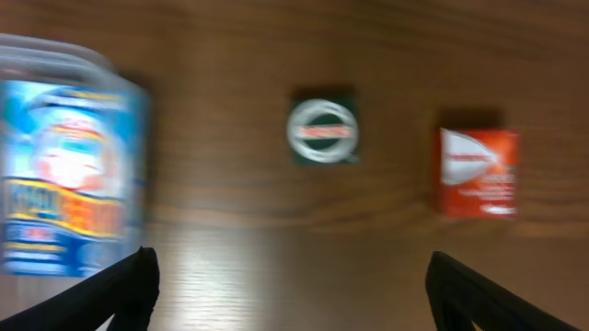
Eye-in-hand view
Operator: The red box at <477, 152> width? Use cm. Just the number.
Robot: 7.0
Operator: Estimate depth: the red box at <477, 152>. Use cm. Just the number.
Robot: 28.1
